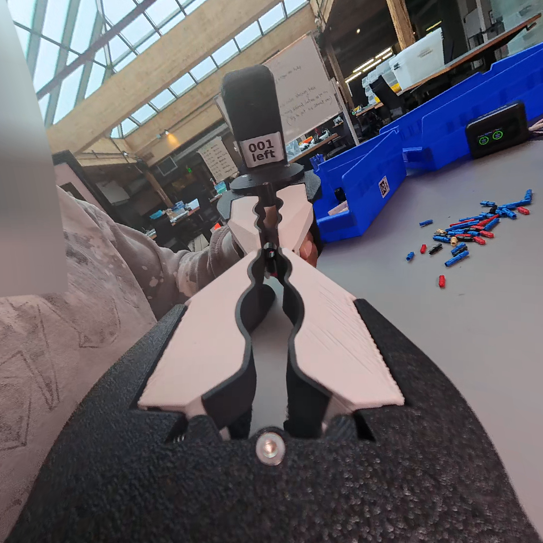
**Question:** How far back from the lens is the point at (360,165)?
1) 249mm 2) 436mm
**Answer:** 2

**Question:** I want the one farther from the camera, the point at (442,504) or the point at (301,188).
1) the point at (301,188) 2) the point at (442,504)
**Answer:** 1

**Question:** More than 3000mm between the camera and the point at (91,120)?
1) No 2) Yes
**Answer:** 2

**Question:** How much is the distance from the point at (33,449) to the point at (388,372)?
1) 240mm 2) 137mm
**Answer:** 1

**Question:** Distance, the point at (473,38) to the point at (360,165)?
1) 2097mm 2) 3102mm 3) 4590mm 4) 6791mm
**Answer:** 4

